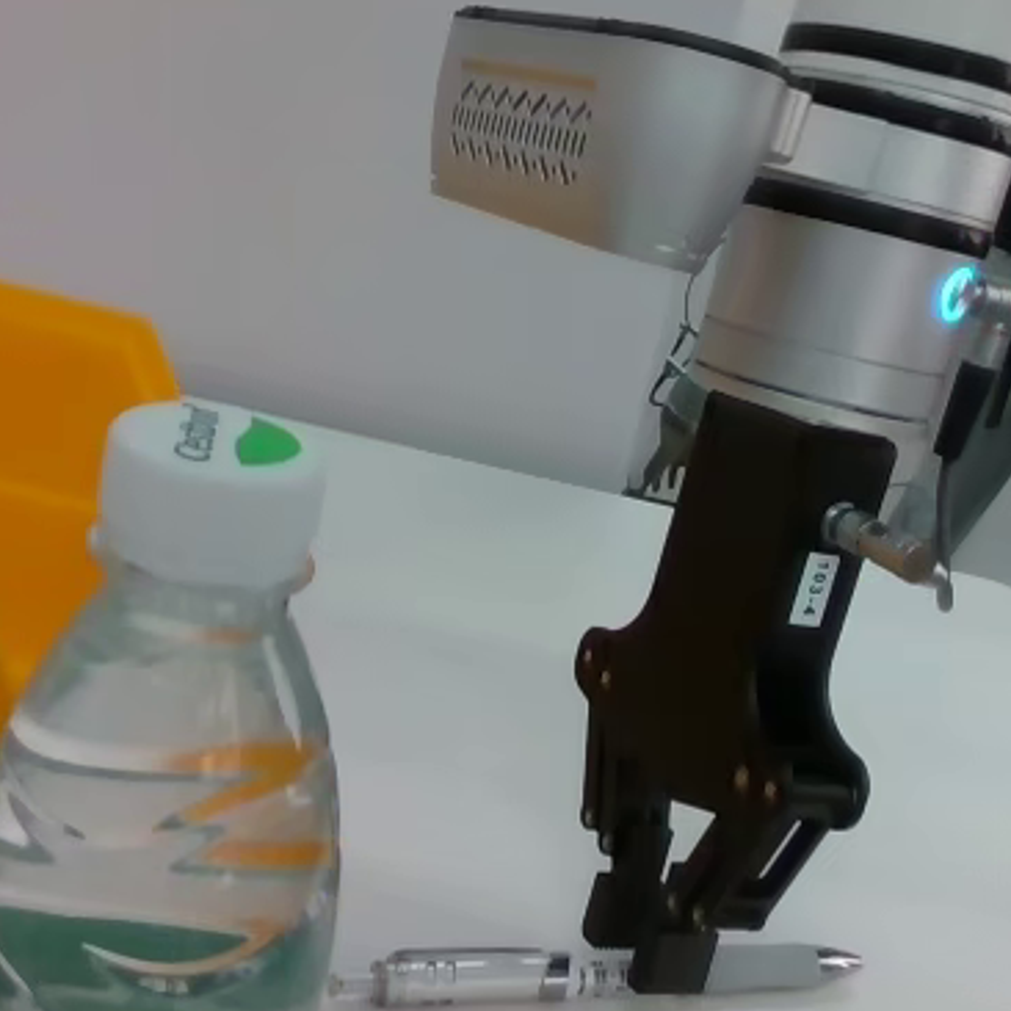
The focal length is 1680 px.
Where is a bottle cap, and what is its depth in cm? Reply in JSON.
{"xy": [211, 501], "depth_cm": 22.6}
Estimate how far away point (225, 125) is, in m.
0.814
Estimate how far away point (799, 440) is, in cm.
35.9
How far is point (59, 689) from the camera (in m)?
0.244
